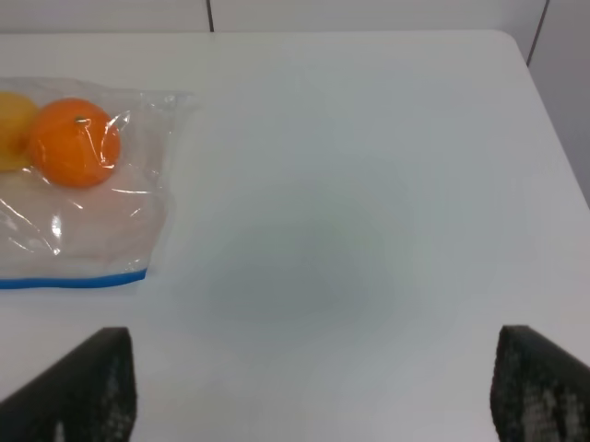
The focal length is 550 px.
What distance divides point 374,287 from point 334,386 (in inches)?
3.38

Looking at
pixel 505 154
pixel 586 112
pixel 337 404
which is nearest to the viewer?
pixel 337 404

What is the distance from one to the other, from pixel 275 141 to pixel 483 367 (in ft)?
0.908

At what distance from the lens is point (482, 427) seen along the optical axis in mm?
356

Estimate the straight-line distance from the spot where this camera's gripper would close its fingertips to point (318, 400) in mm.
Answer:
265

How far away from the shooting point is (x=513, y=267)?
0.435 meters

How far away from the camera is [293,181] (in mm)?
500

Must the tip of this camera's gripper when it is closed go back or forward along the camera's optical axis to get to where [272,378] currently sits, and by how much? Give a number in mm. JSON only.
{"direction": "forward", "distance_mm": 261}

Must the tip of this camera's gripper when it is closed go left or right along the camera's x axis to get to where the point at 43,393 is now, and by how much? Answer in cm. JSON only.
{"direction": "left", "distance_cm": 4.5}

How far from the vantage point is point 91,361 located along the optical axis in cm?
10.0

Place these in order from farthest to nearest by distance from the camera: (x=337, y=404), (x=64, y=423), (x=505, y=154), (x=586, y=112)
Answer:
(x=586, y=112) → (x=505, y=154) → (x=337, y=404) → (x=64, y=423)

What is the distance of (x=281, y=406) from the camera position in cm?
36.8

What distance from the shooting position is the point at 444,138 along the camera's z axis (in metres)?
0.532

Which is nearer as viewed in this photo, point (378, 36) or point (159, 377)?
point (159, 377)

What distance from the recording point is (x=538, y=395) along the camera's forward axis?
0.325 ft

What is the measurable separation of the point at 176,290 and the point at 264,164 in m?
0.150

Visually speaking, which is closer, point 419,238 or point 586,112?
point 419,238

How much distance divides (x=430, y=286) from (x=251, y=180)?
185mm

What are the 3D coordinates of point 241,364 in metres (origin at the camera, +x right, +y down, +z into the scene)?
(-0.036, 0.097, 0.388)

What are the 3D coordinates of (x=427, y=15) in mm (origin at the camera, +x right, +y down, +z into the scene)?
(151, -236, 631)

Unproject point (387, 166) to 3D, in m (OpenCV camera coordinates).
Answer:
(0.087, -0.054, 0.510)

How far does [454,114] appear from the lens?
554 mm

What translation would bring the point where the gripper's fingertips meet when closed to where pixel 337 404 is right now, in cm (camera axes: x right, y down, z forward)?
(2.5, 8.8, 24.8)

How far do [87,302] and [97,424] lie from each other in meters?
0.348

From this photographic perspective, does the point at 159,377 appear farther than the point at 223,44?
No

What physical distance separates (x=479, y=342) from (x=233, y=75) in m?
0.375

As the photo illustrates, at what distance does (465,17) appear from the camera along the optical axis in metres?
0.634
